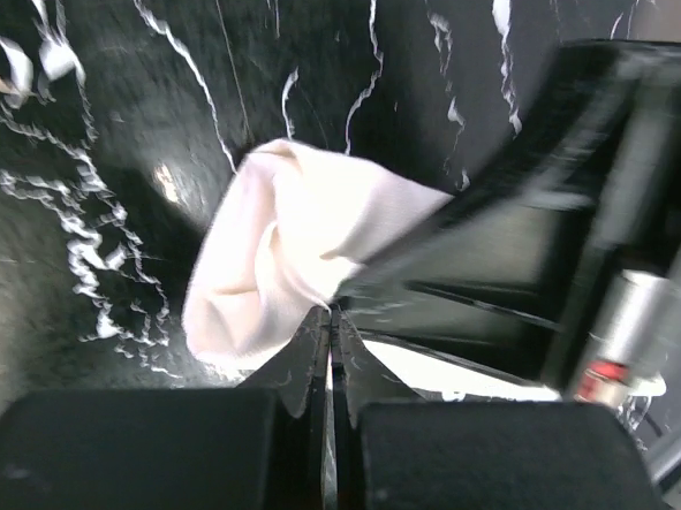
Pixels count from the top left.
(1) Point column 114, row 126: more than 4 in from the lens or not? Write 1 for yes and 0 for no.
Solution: 1
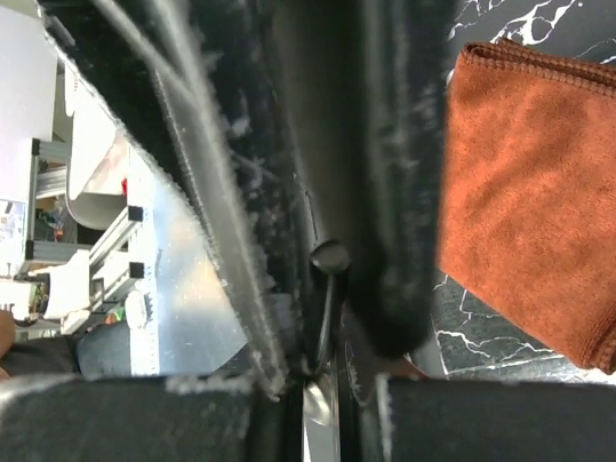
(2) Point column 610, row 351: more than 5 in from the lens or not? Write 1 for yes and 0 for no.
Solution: 1
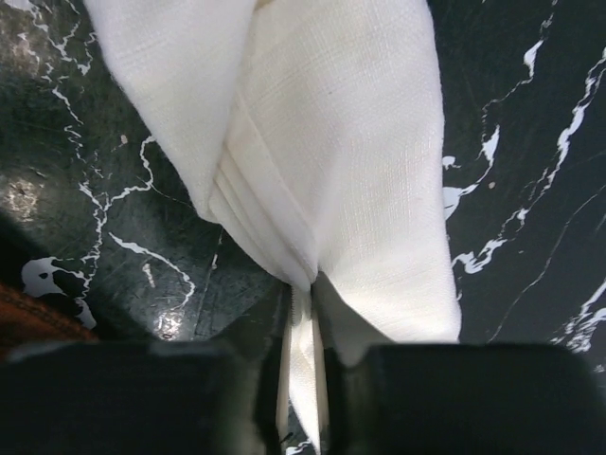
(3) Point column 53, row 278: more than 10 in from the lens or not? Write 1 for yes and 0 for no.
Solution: 0
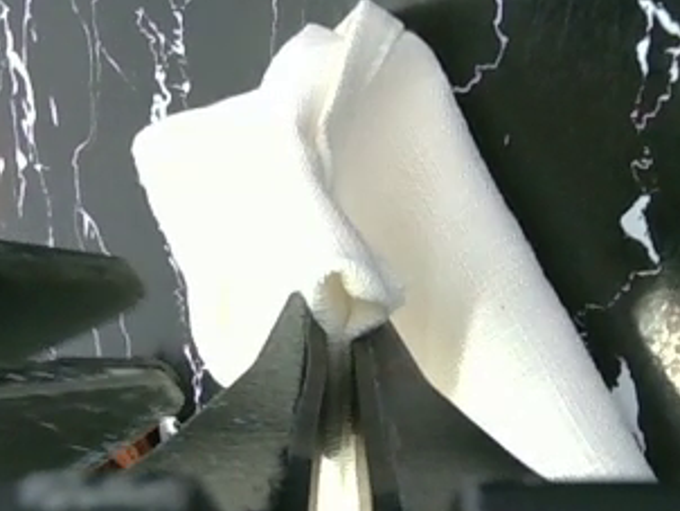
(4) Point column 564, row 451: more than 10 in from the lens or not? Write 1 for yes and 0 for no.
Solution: 0
